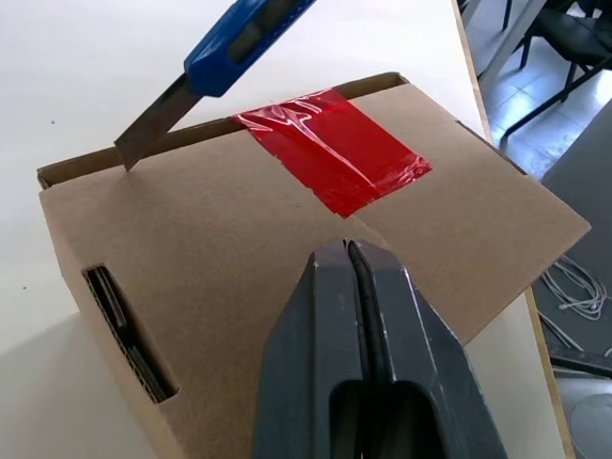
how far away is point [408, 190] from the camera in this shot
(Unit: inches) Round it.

about 6 in

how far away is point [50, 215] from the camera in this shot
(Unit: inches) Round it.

about 4 in

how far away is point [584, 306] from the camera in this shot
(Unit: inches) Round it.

about 40 in

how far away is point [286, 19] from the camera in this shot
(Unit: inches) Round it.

about 4 in

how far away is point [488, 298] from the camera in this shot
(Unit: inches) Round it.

about 5 in

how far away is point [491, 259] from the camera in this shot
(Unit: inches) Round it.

about 5 in

